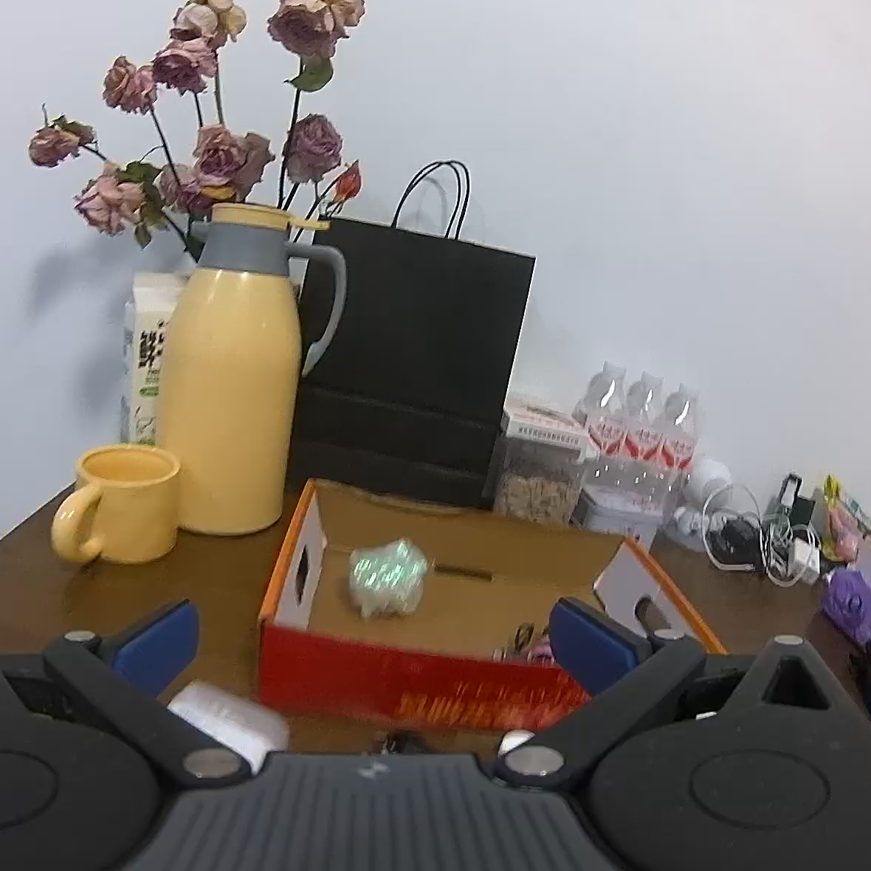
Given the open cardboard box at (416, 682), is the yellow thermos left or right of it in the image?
left

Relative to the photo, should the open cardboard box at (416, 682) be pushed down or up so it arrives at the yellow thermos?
up

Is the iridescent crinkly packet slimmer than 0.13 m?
yes

